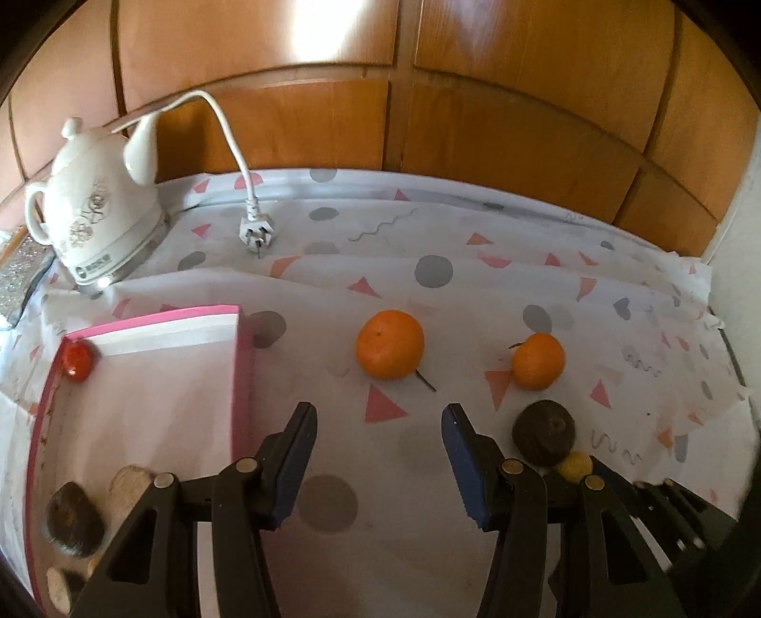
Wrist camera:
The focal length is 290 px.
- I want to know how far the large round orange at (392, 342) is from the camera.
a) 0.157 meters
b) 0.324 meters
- a
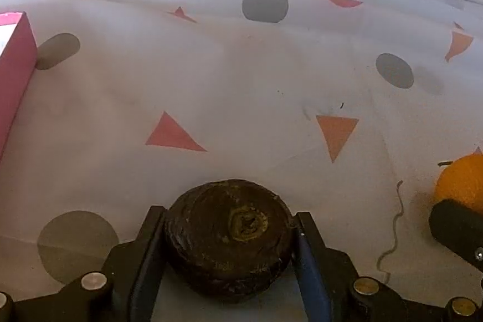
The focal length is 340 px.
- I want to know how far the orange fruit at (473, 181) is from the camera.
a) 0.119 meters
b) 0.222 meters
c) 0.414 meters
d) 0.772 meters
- a
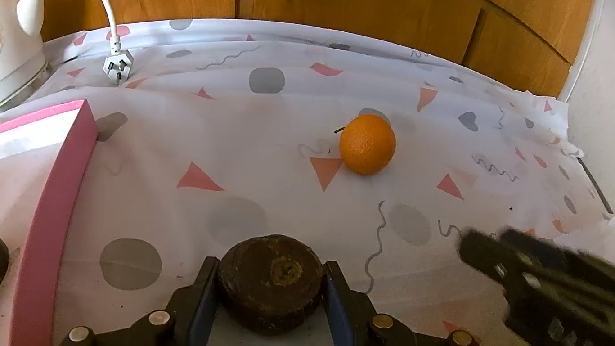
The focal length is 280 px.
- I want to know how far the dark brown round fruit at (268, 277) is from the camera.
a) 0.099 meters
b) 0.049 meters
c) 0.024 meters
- a
